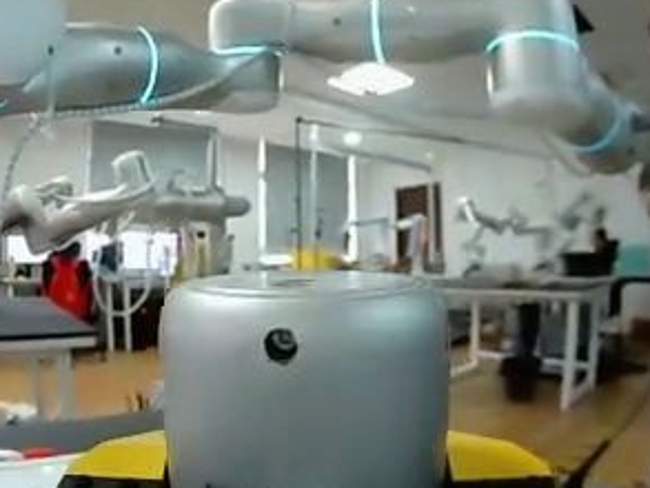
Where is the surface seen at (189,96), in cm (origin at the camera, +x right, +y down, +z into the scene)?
(-16.2, -17.7, 52.9)

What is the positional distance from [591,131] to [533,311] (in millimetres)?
3160

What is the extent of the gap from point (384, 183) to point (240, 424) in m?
5.45

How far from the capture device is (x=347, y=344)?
0.220 feet

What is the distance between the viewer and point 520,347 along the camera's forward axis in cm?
338.9

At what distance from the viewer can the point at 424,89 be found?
14.165 ft

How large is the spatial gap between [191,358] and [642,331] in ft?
17.43

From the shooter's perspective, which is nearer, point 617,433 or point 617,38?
point 617,433

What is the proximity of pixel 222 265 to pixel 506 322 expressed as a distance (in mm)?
2557

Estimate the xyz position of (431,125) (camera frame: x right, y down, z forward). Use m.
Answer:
(1.172, -1.298, 4.960)

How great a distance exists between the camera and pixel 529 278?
3378 millimetres

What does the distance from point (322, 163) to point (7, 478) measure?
15.838 feet

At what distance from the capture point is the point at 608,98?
0.61m

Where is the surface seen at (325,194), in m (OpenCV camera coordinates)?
(0.001, -0.532, 5.005)

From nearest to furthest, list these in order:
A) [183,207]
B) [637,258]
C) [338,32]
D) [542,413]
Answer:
[338,32] → [183,207] → [542,413] → [637,258]

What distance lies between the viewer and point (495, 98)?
538 mm

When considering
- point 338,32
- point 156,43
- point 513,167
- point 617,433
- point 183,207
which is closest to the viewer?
point 156,43

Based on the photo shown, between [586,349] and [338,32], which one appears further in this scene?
[586,349]

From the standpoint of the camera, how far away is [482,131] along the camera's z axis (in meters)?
4.85

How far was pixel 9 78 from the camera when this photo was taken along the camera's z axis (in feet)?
0.90

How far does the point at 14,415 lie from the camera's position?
2.05 m

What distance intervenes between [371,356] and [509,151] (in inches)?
197.29

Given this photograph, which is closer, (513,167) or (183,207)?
(183,207)
